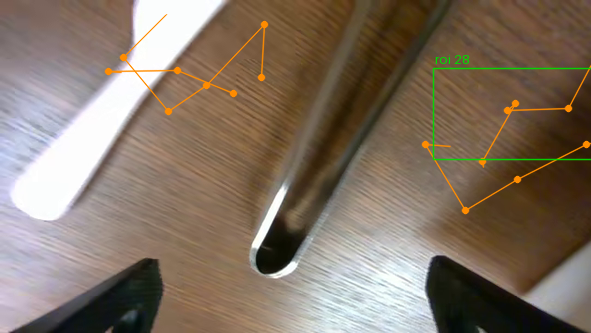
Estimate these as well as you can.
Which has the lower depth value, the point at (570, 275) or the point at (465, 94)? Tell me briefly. Looks like the point at (465, 94).
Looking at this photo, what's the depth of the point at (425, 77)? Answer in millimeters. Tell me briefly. 122 mm or so.
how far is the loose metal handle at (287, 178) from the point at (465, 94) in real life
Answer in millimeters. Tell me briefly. Straight line: 84 mm.
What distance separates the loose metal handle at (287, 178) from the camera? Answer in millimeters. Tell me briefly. 137 mm.
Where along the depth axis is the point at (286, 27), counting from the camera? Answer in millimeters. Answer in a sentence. That's 115 mm.
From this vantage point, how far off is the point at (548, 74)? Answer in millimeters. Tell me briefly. 122 mm or so.
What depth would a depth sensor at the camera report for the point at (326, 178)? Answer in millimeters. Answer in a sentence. Its depth is about 137 mm.
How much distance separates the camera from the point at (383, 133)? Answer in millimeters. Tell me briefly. Maybe 130 mm.
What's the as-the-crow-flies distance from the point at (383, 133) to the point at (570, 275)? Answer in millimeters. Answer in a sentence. They're about 133 mm apart.
